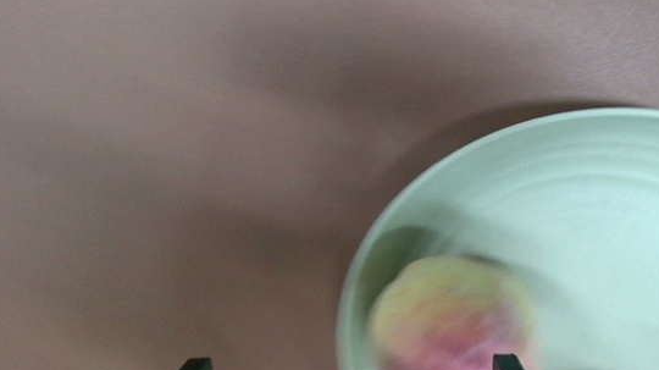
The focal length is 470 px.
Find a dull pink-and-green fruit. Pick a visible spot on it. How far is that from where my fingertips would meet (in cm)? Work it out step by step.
Where the fingertips would meet: pixel (353, 364), depth ~ 16.4 cm
Dull pink-and-green fruit: pixel (453, 311), depth ~ 17.8 cm
Ahead = object depth - fingertip depth = 17.8 - 16.4 = 1.4 cm
Right of the fingertips ~ 3.7 cm
Down from the fingertips ~ -1.5 cm
Distance = sqrt(ahead**2 + right**2 + down**2) = sqrt(1.4**2 + 3.7**2 + (-1.5)**2) = 4.2 cm
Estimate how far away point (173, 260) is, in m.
0.268
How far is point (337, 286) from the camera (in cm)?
24.7
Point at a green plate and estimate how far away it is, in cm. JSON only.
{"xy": [630, 215], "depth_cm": 20.2}
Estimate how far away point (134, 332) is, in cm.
28.8
